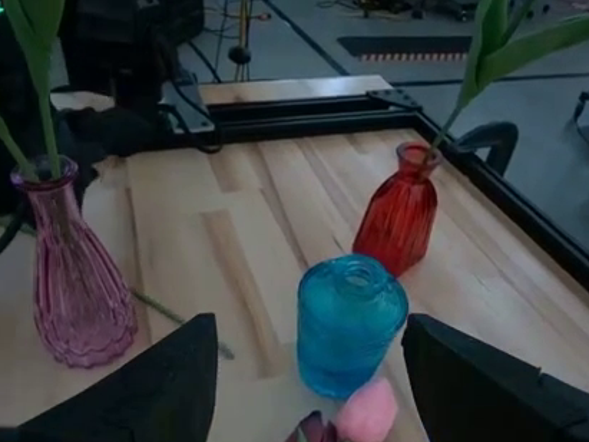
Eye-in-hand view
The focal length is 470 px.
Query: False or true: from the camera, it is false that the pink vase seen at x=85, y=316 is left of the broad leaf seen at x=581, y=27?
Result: false
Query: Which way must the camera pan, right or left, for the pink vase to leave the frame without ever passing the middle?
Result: right
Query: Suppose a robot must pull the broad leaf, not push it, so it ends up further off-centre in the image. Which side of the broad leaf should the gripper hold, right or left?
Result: right
